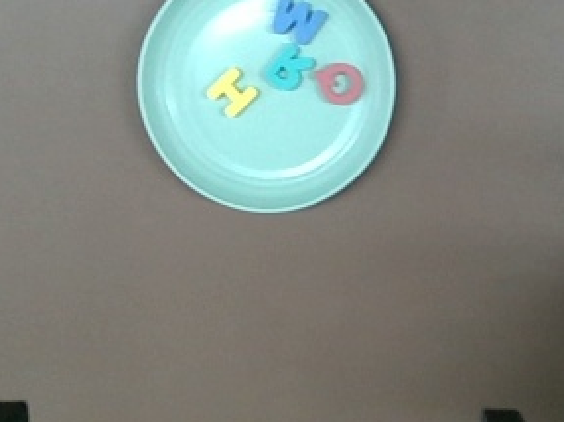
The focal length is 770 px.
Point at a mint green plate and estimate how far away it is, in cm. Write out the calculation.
Location: (261, 158)
Edge pixels: (137, 84), (397, 84)
Size in the image = 397 - 137 = 260 px
True size ≈ 20.2 cm
Distance from the camera = focal length × true size / size in the image = 770 × 20.2 / 260 = 59.8 cm
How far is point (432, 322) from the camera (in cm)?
64.4
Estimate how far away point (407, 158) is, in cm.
62.1
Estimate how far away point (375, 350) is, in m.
0.651
